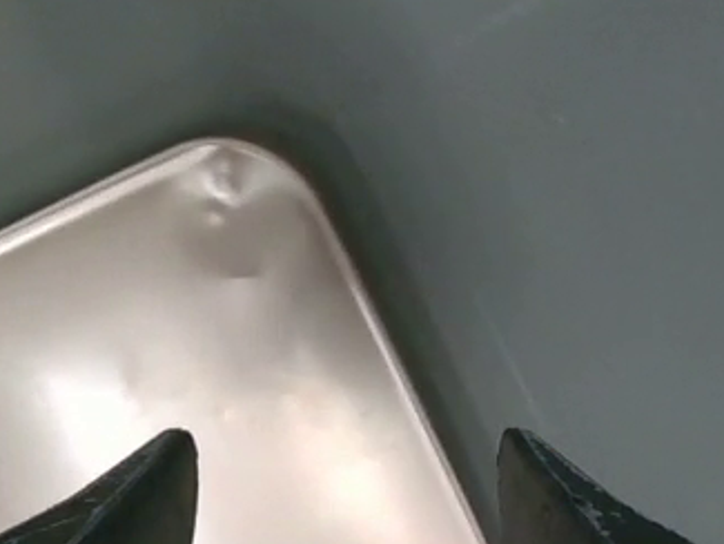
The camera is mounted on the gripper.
(1) Is it the spot at pixel (x=170, y=513) or the spot at pixel (x=324, y=489) that's farther from the camera?
Solution: spot at pixel (x=324, y=489)
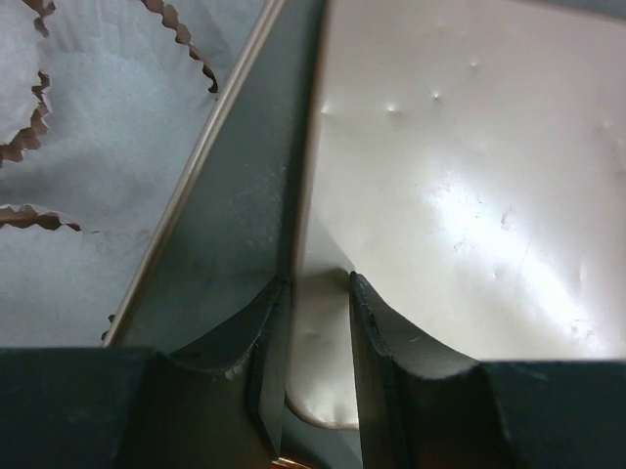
(2) Is it the spot at pixel (x=332, y=162) or the spot at pixel (x=512, y=216) that's farther from the camera?
Solution: spot at pixel (x=512, y=216)
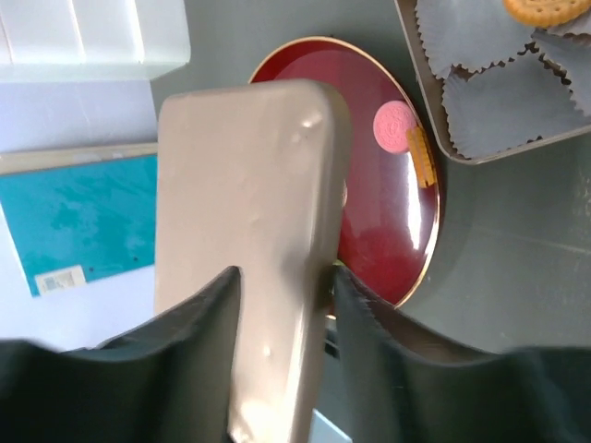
(3) Is it the spot at pixel (x=109, y=142) or the spot at pixel (x=323, y=194) that's farther from the camera?
Solution: spot at pixel (x=109, y=142)
